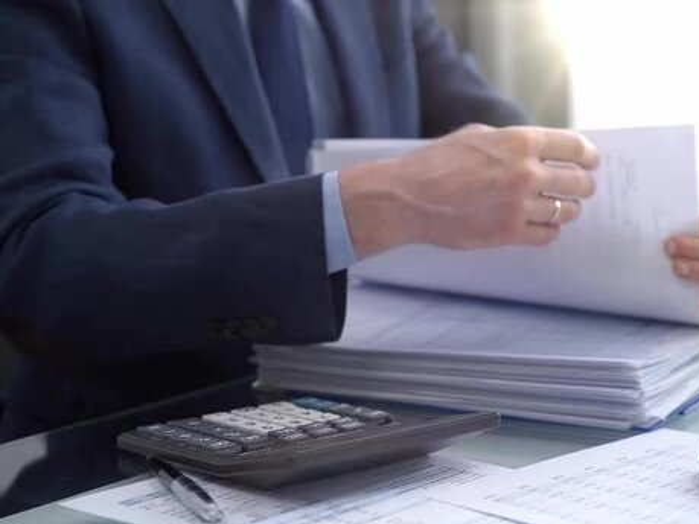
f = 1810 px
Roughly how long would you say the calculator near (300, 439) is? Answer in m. about 0.196 meters
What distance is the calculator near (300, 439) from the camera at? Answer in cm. about 92.7 centimeters
